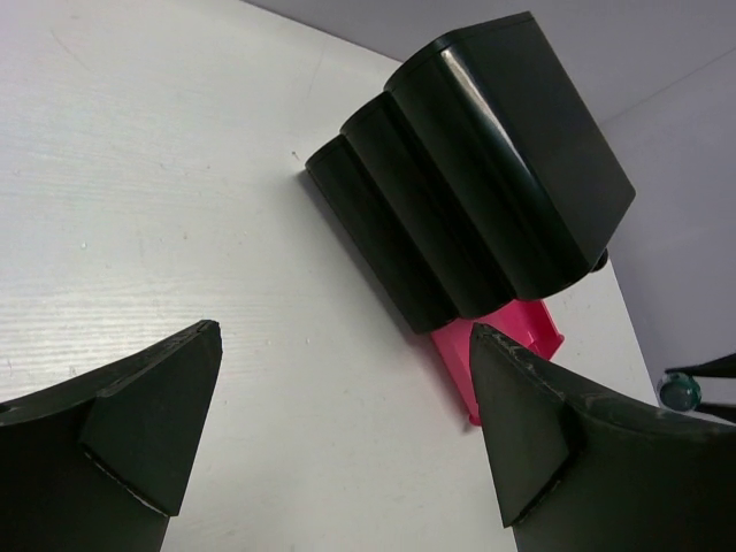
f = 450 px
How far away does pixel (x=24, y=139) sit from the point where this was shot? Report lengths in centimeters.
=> The camera is 29.5 cm from pixel (x=24, y=139).
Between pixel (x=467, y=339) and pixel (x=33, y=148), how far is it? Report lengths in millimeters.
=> Straight line: 397 mm.
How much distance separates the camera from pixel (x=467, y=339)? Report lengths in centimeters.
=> I'd say 46.5 cm.
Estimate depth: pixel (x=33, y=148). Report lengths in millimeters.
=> Roughly 297 mm from the viewpoint.
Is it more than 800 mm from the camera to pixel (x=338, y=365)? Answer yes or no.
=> No.
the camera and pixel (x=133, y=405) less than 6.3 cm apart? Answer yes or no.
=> No.
